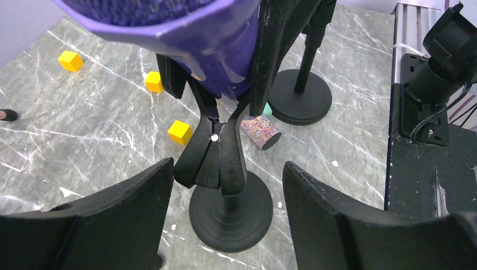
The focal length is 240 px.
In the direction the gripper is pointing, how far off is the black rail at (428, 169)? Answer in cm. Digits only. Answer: 10.6
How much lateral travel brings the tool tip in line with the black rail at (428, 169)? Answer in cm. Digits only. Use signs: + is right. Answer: 28.3
